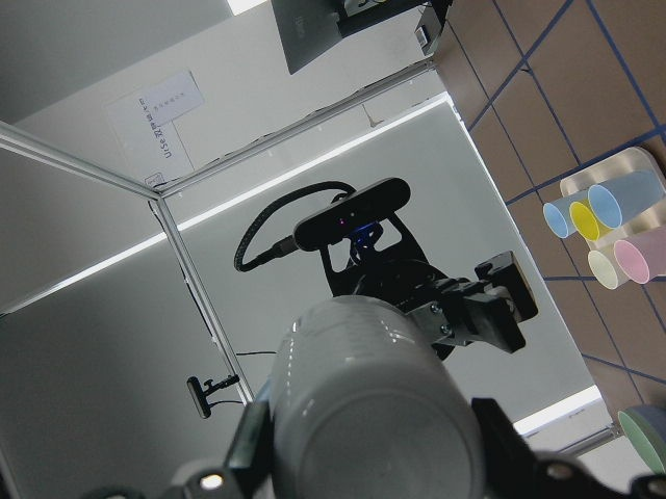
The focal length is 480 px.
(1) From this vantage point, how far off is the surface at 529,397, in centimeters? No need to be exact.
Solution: 234
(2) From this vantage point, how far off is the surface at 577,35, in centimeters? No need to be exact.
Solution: 76
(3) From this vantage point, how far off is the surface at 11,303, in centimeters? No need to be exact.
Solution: 266
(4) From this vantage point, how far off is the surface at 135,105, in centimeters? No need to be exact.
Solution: 278
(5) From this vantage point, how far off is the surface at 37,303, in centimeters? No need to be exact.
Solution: 264
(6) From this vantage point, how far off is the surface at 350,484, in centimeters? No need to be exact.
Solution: 13
